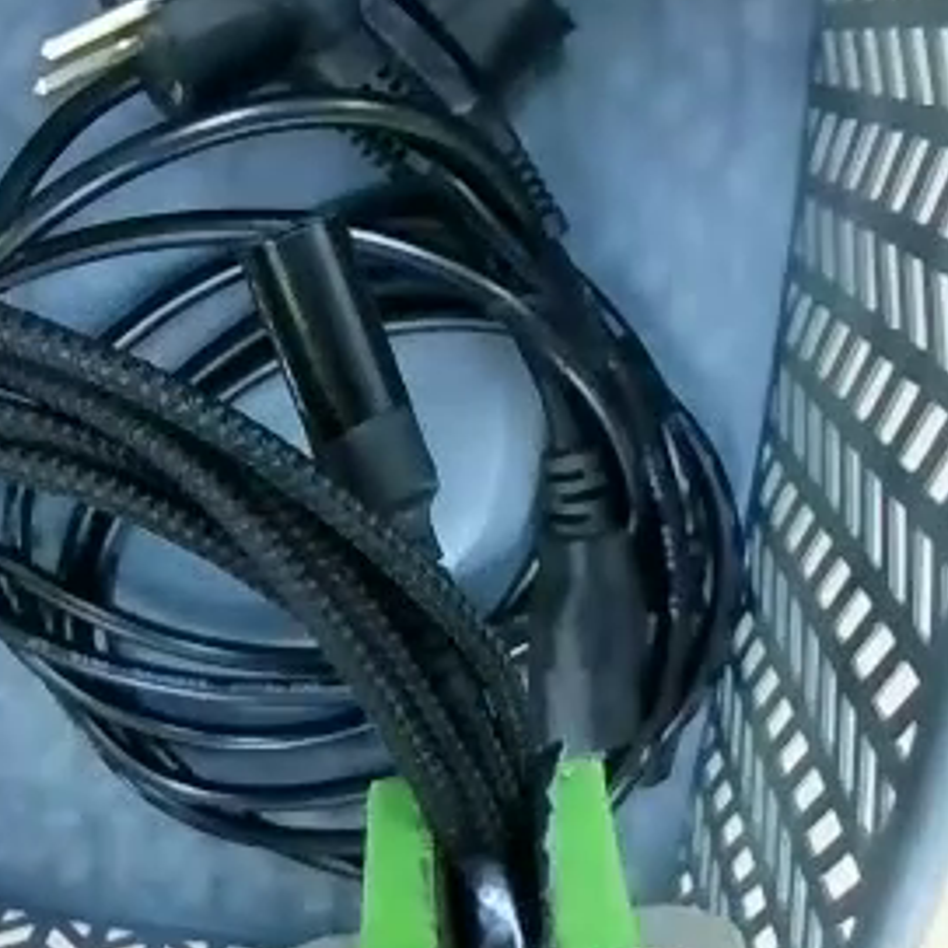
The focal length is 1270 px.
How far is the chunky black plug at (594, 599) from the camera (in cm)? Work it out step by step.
True size ≈ 2.2 cm
Edges: (533, 599), (641, 599)
Size in pixels = 641 − 533 = 108 px
Distance from the camera = focal length × true size / size in pixels = 1270 × 2.2 / 108 = 25.9 cm
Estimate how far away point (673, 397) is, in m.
0.254
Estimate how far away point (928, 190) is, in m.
0.168
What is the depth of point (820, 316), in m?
0.221
